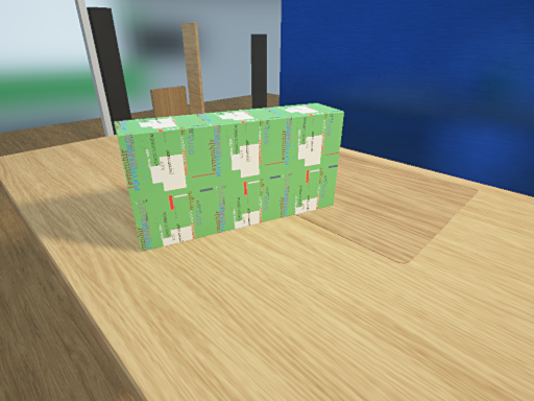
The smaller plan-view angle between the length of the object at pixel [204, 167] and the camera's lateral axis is 26 deg.
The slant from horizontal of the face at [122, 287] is 0 deg.
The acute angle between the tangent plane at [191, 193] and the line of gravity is 0 deg.
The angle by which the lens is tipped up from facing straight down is 63 deg.
